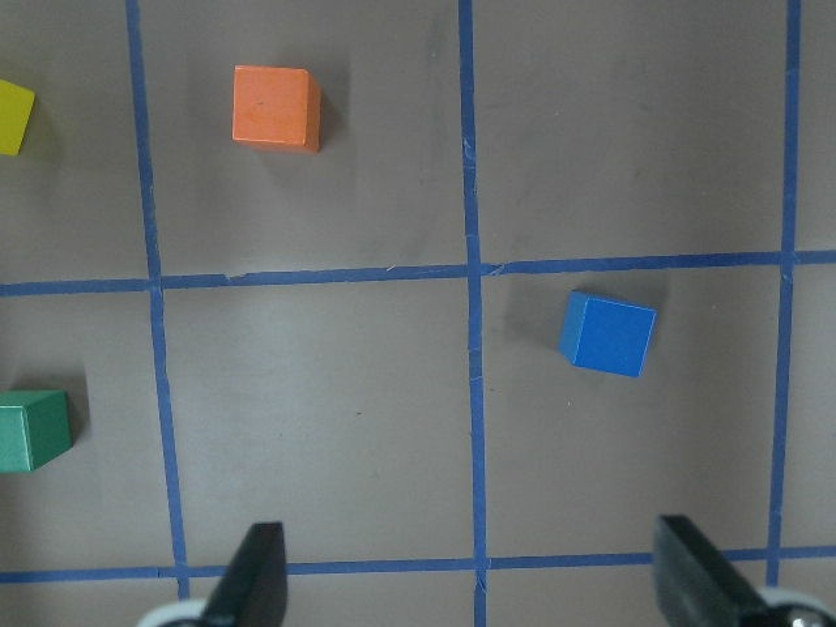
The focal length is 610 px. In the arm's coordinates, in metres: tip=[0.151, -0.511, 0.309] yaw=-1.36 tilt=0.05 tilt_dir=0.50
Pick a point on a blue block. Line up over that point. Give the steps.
Blue block: at (608, 332)
Where the gripper would land: (443, 362)
Error right in the picture ≈ 0.112 m
Error up in the picture ≈ 0.025 m
Picture right, in the arm's axes = (cos(yaw), sin(yaw)) = (cos(-1.36), sin(-1.36)) = (0.209, -0.978)
Picture up, in the arm's axes = (-sin(yaw), cos(yaw)) = (0.978, 0.209)
Move = error right · picture right + error up · picture up = 0.112 · (0.209, -0.978) + 0.025 · (0.978, 0.209) = (0.048, -0.104) m
Target = tip + move = (0.151, -0.511) + (0.048, -0.104) = (0.199, -0.615) m
Distance to move = √(0.048² + (-0.104)²) = 0.115 m
Lined up before moving (within 0.02 m)? 0.115 ≥ 0.02, so no
